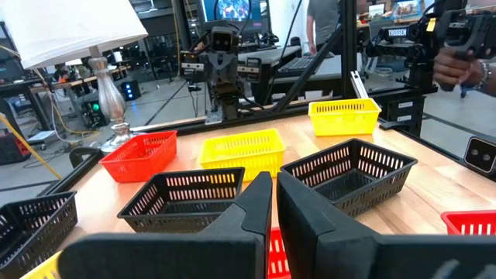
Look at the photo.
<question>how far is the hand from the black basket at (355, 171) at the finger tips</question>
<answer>35.6 cm</answer>
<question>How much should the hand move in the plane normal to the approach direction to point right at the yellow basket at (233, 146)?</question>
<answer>Left by 4.6 cm, down by 13.1 cm</answer>
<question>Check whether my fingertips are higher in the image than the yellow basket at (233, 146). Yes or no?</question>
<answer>No</answer>
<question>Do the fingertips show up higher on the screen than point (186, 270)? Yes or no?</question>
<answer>Yes</answer>
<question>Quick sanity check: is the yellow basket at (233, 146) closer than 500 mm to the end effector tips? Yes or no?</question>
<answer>Yes</answer>
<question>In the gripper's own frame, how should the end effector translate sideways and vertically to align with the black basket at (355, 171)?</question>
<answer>Right by 16.6 cm, down by 13.5 cm</answer>
